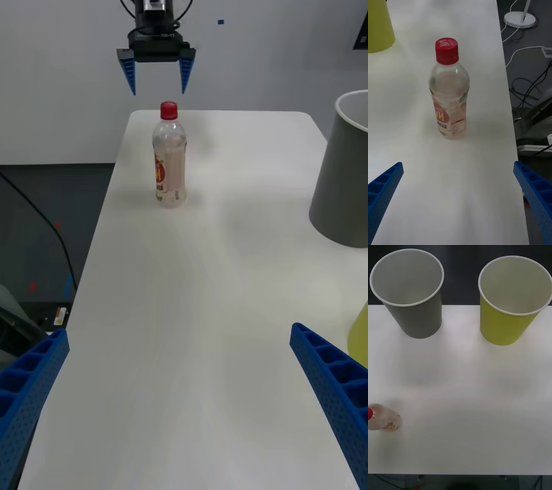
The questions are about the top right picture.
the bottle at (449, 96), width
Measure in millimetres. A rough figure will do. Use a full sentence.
The true width of the bottle at (449, 96) is 63 millimeters.
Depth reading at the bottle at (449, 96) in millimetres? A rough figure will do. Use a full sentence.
From the lens, the bottle at (449, 96) is about 233 millimeters away.
